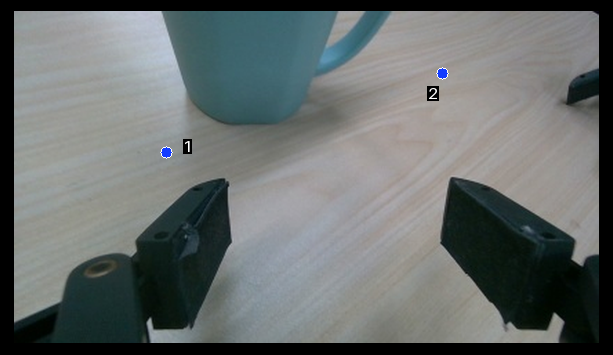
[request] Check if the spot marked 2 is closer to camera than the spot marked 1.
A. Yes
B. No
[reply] B. No
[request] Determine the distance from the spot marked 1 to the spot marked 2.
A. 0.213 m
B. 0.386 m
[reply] A. 0.213 m
